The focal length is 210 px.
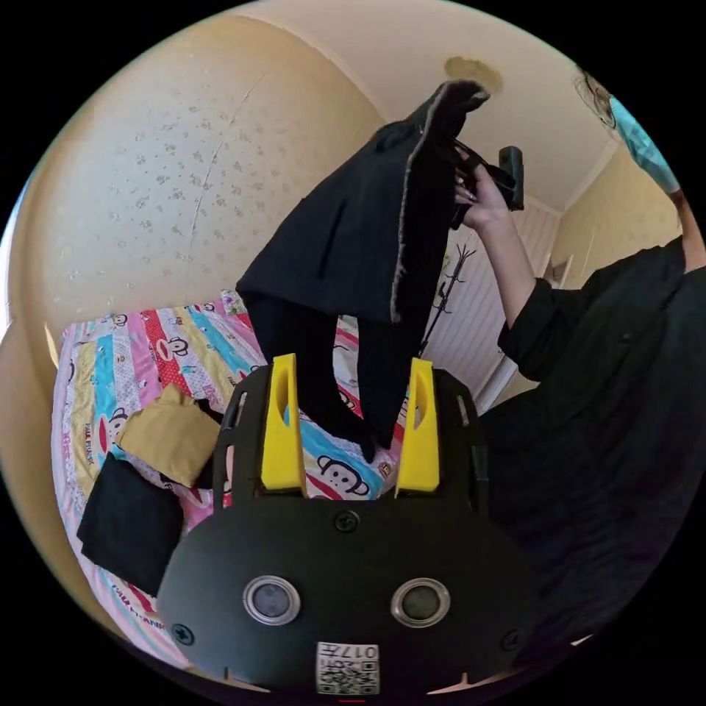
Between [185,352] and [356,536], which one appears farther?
[185,352]

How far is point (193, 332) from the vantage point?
1.037 metres

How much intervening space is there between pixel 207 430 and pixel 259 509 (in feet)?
2.167

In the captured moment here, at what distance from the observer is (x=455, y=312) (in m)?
2.642

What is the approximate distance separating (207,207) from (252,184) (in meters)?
0.387

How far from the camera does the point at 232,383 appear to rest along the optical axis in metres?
0.848

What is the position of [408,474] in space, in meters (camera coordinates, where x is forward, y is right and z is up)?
(0.064, 0.018, -0.039)

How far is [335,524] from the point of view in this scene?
0.149 ft

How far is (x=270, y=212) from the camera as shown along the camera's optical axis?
1.376 metres

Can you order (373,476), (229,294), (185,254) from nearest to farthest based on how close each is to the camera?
(373,476) < (185,254) < (229,294)

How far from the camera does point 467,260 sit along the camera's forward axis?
2.357 m

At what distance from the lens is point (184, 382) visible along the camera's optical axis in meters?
0.727

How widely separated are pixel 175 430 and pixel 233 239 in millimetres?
1463

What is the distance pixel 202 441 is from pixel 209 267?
1376 millimetres

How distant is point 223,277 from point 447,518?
1.874 meters

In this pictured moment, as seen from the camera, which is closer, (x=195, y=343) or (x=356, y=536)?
(x=356, y=536)

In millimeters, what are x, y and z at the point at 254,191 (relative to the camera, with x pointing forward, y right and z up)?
(1150, -775, 1279)

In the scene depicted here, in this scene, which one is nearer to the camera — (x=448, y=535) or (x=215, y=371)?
(x=448, y=535)

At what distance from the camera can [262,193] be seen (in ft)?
3.965

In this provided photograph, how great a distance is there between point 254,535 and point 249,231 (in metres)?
1.884

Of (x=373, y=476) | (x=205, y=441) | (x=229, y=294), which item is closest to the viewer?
(x=205, y=441)

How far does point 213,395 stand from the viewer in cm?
74.4

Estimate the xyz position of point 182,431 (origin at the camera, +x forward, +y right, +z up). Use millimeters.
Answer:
(463, -511, -210)
